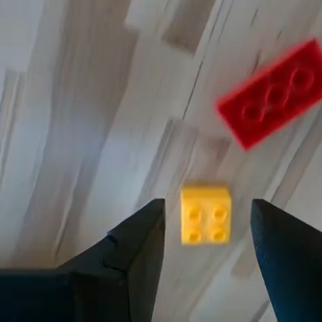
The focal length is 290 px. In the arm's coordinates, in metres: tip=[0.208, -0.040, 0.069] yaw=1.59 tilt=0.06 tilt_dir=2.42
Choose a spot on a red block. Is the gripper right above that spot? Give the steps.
Red block: pixel (278, 92)
Spot straight below the gripper: (196, 152)
Offset right in the image ~ 0.046 m
Offset up in the image ~ 0.040 m
Image right, in the arm's axes = (cos(yaw), sin(yaw)) = (cos(1.59), sin(1.59)) = (-0.019, 1.000)
Image up, in the arm's axes = (-sin(yaw), cos(yaw)) = (-1.000, -0.019)
Move = offset right * image right + offset up * image up = 0.046 * (-0.019, 1.000) + 0.040 * (-1.000, -0.019) = (-0.041, 0.045) m
Goal = tip + move = (0.208, -0.040) + (-0.041, 0.045) = (0.167, 0.005) m
Length of the move = sqrt((-0.041)**2 + 0.045**2) = 0.061 m
Lined up (within 0.02 m)? 0.061 >= 0.02, so no
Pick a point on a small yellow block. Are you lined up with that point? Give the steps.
Small yellow block: pixel (206, 215)
Spot straight below the gripper: (196, 152)
Offset right in the image ~ 0.005 m
Offset up in the image ~ -0.036 m
Image right, in the arm's axes = (cos(yaw), sin(yaw)) = (cos(1.59), sin(1.59)) = (-0.019, 1.000)
Image up, in the arm's axes = (-sin(yaw), cos(yaw)) = (-1.000, -0.019)
Move = offset right * image right + offset up * image up = 0.005 * (-0.019, 1.000) + (-0.036) * (-1.000, -0.019) = (0.036, 0.006) m
Goal = tip + move = (0.208, -0.040) + (0.036, 0.006) = (0.244, -0.034) m
Length of the move = sqrt(0.036**2 + 0.006**2) = 0.036 m
Lined up (within 0.02 m)? 0.036 >= 0.02, so no
